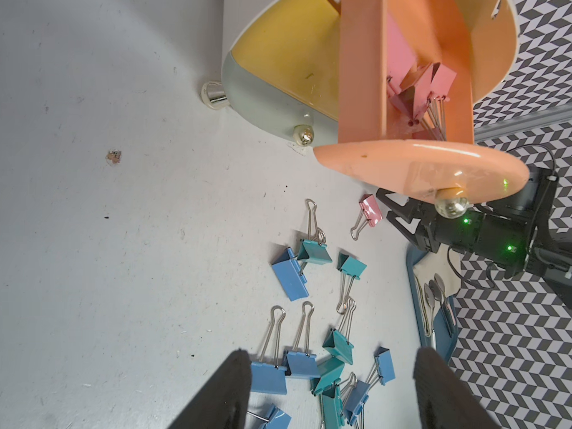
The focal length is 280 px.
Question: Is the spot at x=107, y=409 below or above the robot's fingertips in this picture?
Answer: below

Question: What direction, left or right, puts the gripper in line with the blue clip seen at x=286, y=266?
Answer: left

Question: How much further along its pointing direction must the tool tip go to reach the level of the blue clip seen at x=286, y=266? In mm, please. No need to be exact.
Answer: 190

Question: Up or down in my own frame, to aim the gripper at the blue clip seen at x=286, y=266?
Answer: down

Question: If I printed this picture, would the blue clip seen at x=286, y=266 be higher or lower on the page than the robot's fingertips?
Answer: higher

